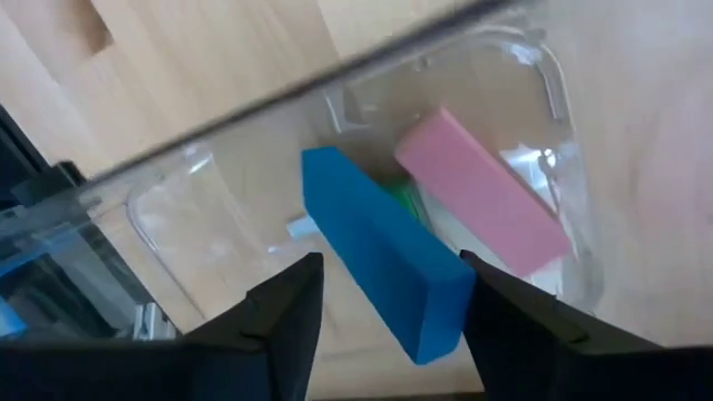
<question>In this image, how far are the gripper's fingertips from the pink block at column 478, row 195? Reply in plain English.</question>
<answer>The fingertips are 2.0 in from the pink block at column 478, row 195.</answer>
